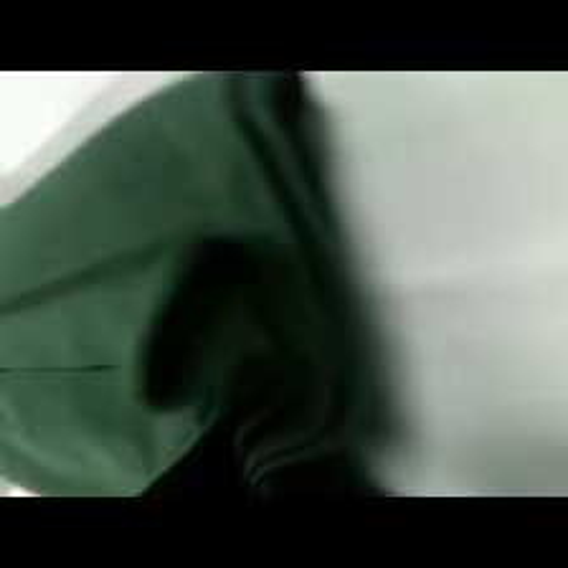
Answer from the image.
**How far off is the spot at (531, 341) from whoever took this picture? Tell me briefly.**
I'd estimate 11.6 cm.

**Quick one: the spot at (379, 199) nearer the lens than the spot at (538, 163)? (yes/no)**
No.

**Has the spot at (470, 181) got more than 22 cm of space between it and the camera? (yes/no)**
No.

